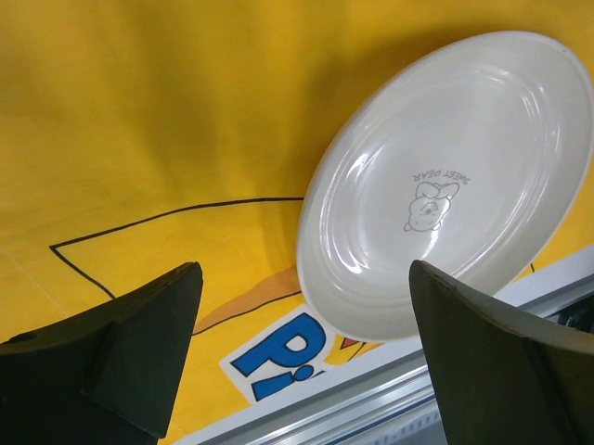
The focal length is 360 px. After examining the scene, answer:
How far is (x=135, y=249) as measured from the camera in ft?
0.586

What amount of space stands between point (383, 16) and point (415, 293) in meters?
0.122

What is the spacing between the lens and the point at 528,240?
0.846ft

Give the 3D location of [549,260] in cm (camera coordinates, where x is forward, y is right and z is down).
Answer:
(32.9, 22.8, 3.5)

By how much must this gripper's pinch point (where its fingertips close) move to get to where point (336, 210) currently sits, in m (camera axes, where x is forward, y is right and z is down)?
(0.049, 0.018, -0.026)

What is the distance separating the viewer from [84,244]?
0.552ft

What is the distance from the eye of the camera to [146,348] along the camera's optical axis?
99 mm

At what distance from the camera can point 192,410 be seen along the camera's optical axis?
10.29 inches

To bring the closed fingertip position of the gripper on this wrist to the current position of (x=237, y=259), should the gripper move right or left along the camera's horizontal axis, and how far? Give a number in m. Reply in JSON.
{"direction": "left", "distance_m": 0.037}

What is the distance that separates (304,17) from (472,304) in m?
0.128

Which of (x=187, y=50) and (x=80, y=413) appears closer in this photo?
(x=80, y=413)

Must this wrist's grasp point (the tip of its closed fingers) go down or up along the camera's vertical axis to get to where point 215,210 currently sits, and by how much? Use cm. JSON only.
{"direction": "up", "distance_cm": 2.5}

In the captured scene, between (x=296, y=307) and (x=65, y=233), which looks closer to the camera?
(x=65, y=233)

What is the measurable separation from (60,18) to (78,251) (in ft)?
0.322

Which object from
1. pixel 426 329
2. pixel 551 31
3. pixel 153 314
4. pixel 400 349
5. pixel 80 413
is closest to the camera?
pixel 80 413

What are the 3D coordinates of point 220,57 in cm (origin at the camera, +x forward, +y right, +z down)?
(14.7, -3.3, -6.7)

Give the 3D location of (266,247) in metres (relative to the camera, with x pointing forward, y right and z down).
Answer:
(0.205, -0.020, 0.014)

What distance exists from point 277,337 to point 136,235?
12.4 centimetres

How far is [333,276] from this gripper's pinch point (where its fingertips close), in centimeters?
7.4

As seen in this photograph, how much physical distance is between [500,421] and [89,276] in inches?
7.06

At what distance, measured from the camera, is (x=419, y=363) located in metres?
0.345

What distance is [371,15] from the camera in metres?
0.159

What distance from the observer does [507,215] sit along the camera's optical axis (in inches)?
9.99

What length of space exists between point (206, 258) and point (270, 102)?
3.49 inches

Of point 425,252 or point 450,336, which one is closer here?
point 450,336

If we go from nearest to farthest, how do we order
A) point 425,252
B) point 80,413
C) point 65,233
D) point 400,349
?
point 80,413 < point 65,233 < point 425,252 < point 400,349

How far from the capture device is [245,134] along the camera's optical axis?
167mm
